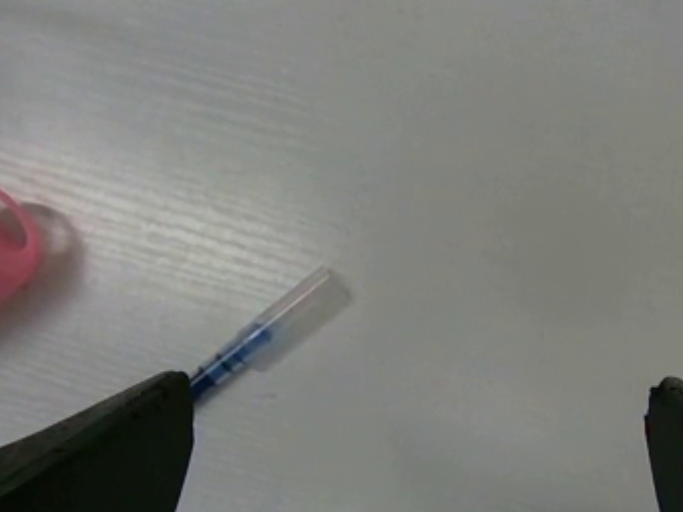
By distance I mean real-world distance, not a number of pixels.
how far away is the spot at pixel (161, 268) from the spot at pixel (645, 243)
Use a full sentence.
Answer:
The segment joining the spot at pixel (645, 243) and the spot at pixel (161, 268) has a length of 17.7 centimeters.
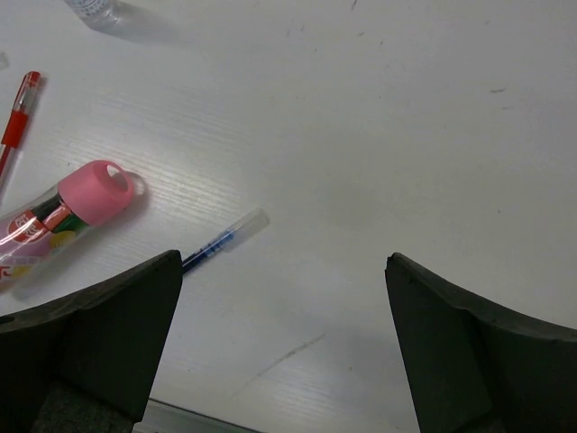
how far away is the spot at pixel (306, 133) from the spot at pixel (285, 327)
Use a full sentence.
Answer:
The segment joining the spot at pixel (285, 327) and the spot at pixel (306, 133) has a length of 16.0 centimeters.
